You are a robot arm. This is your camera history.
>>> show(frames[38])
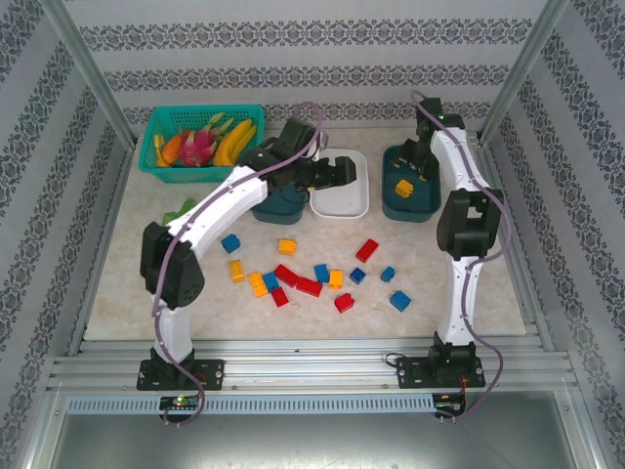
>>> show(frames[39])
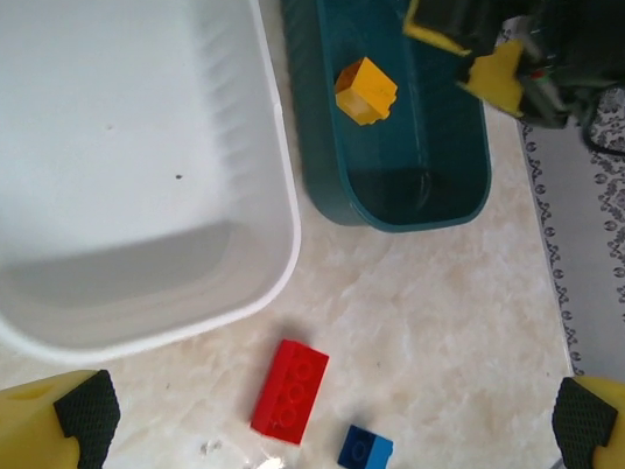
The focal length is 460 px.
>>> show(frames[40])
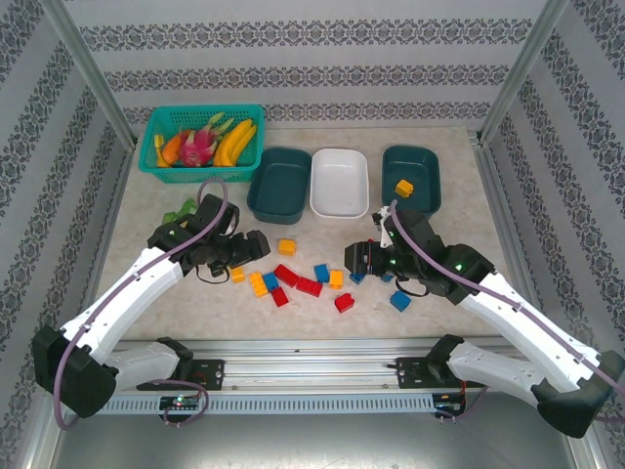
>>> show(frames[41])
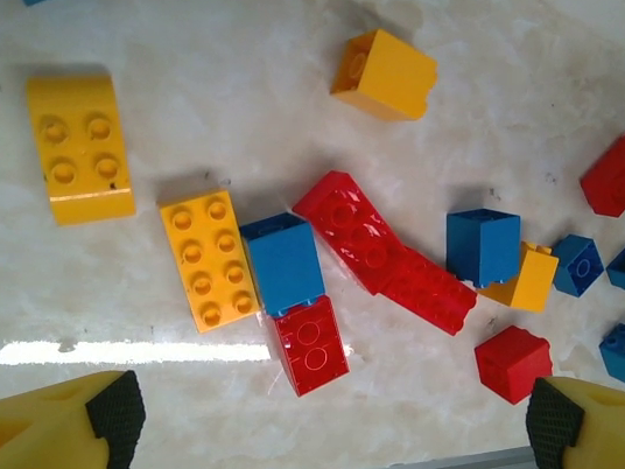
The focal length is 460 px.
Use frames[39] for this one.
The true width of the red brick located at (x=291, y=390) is 3.7 cm.
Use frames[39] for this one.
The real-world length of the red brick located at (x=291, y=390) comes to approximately 6.4 cm.
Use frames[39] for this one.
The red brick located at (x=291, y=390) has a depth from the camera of 31.4 cm.
